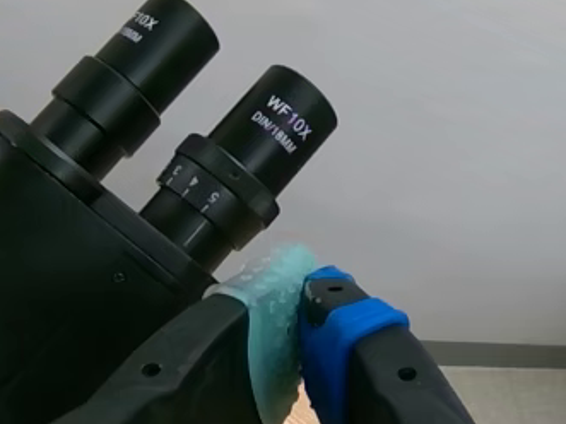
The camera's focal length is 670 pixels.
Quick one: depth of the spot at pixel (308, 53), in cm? Around 106.6 cm.
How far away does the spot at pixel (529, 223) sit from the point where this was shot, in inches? The camera is 49.4 in from the spot at pixel (529, 223).
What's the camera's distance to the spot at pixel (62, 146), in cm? It's about 22.6 cm away.
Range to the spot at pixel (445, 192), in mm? The camera is 1223 mm from the spot at pixel (445, 192).
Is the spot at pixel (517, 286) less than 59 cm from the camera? No
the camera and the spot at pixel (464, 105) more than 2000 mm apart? No
